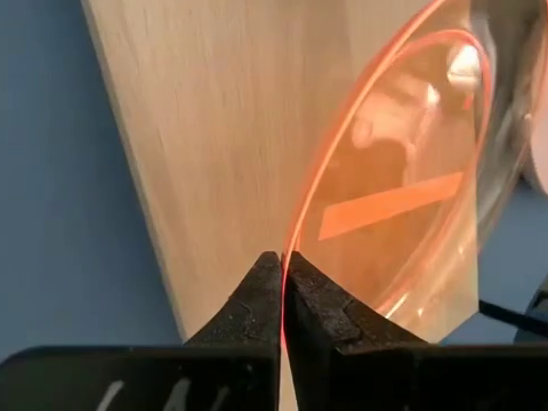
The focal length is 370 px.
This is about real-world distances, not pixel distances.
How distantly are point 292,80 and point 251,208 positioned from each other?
5.4cm

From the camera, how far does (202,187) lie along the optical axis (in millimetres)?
133

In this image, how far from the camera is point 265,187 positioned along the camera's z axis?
14.8cm

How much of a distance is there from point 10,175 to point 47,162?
0.013 meters

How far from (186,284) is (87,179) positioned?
60 mm

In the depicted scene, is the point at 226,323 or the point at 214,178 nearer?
the point at 226,323

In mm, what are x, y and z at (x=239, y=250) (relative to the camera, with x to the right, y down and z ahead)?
(-14, 18, 145)

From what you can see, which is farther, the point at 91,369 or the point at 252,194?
the point at 252,194

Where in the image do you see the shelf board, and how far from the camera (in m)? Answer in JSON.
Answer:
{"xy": [200, 136], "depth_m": 0.130}

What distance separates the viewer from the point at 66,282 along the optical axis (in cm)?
14.7

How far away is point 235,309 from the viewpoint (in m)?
0.069

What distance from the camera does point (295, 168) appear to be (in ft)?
0.508

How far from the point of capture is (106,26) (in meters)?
0.109

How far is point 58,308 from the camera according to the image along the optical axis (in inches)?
5.76

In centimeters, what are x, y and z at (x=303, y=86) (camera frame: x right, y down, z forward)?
(1.2, -4.9, 15.2)

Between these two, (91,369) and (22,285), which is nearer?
(91,369)

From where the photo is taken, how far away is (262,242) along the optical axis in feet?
0.492

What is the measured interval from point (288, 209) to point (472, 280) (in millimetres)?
165
